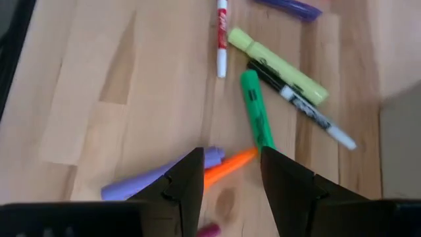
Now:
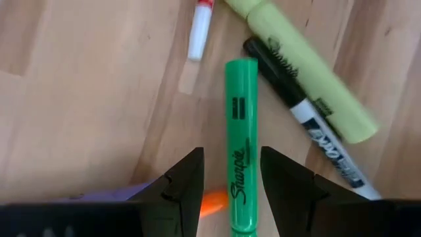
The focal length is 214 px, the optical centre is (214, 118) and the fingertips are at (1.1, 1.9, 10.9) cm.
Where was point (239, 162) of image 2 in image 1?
[259, 124]
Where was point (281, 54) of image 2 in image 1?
[269, 66]
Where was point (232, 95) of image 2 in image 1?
[247, 89]
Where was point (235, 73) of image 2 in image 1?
[246, 78]
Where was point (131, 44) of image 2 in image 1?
[185, 74]
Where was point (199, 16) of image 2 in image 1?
[220, 54]
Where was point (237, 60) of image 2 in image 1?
[245, 72]
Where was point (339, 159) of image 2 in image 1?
[313, 114]
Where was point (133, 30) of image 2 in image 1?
[184, 67]
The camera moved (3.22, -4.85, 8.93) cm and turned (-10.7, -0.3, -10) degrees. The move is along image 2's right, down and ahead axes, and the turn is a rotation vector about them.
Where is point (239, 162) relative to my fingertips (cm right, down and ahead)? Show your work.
Match in image 1: (259, 124)
Lens distortion: small
Without the rotation = (259, 124) rotated by (10.7, 0.3, 10) degrees = (262, 92)
Disparity in y = 92 − 162 = -70 px
Pixels from centre = 92 − 118 = -26 px
Depth = (focal length × move down − pixels from centre × move ahead) / disparity = (214 × (-4.85) − (-26) × 8.93) / (-70) = (-1037.9 − (-232.18)) / (-70) = -805.72 / (-70) = 11.5 cm
Right of the camera = (x − centre x) × depth / focal length = (239 − 214) × 11.5 / 214 = 1.3 cm
Down from the camera = (y − centre y) × depth / focal length = (162 − 118) × 11.5 / 214 = 2.4 cm
Offset = (right, down, depth) − fingertips = (1.3, 2.4, 11.5) − (1.1, 1.9, 10.9) = (0.2, 0.5, 0.6) cm
Is that point where the fingertips would close? yes
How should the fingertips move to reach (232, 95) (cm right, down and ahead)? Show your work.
Match in image 1: (247, 89)
Lens distortion: small
Without the rotation = (247, 89) rotated by (10.7, 0.3, 10) degrees = (258, 54)
Disparity in y = 54 − 95 = -41 px
Pixels from centre = 54 − 118 = -64 px
Depth = (focal length × move down − pixels from centre × move ahead) / disparity = (214 × (-4.85) − (-64) × 8.93) / (-41) = (-1037.9 − (-571.52)) / (-41) = -466.38 / (-41) = 11.4 cm
Right of the camera = (x − centre x) × depth / focal length = (232 − 214) × 11.4 / 214 = 1.0 cm
Down from the camera = (y − centre y) × depth / focal length = (95 − 118) × 11.4 / 214 = -1.2 cm
Offset = (right, down, depth) − fingertips = (1.0, -1.2, 11.4) − (1.1, 1.9, 10.9) = (-0.1, -3.1, 0.5) cm
Is that point where the fingertips would close? no
